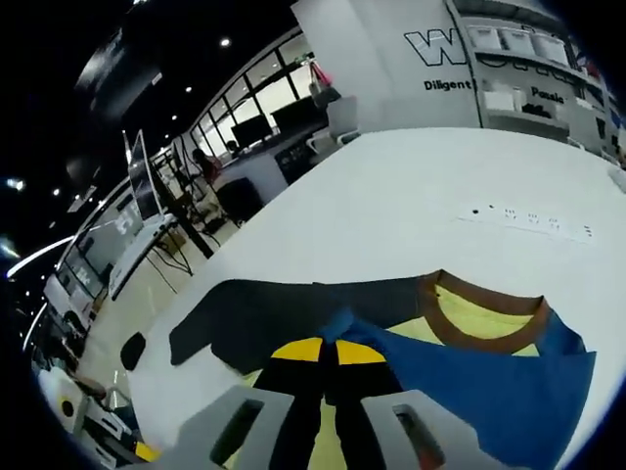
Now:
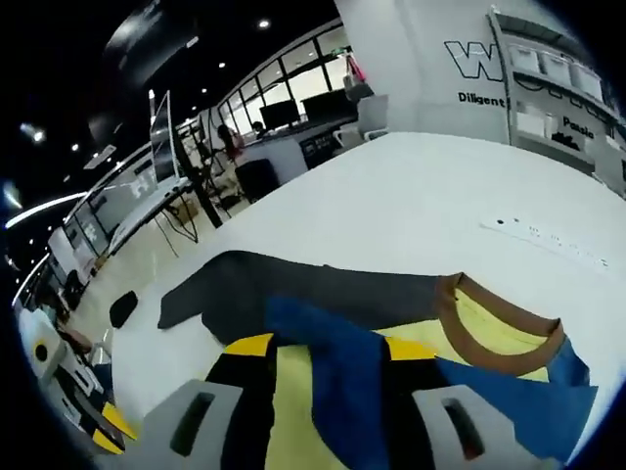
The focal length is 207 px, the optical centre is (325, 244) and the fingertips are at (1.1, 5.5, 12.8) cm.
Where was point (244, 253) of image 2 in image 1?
[239, 281]
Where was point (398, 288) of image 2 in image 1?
[384, 293]
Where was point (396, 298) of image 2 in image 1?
[383, 303]
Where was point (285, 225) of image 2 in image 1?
[272, 248]
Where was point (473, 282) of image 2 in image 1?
[452, 276]
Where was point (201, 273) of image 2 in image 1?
[201, 307]
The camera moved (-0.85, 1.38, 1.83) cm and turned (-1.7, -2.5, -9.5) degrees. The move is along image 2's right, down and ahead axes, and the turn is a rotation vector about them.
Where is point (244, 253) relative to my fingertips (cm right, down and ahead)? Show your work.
Same point in image 1: (239, 281)
Lens distortion: small
Corrected for the turn = (239, 281) rotated by (1.7, 2.5, 9.5) degrees = (245, 261)
Disparity in y = 261 - 253 = 8 px, too small to triangulate
Estimated depth ≈ 28.6 cm
Right of the camera ≈ -11.8 cm
Down from the camera ≈ 1.2 cm
Offset = (right, down, depth) - fingertips = (-11.8, 1.2, 28.6) - (1.1, 5.5, 12.8) = (-12.9, -4.3, 15.8) cm
Between the fingers? no
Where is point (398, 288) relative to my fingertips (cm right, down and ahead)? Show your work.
Same point in image 1: (384, 293)
Lens distortion: too large to triangulate
Estimated depth ≈ 18.5 cm
Right of the camera ≈ 7.0 cm
Down from the camera ≈ 4.1 cm
Offset = (right, down, depth) - fingertips = (7.0, 4.1, 18.5) - (1.1, 5.5, 12.8) = (5.9, -1.4, 5.7) cm
Between the fingers? no
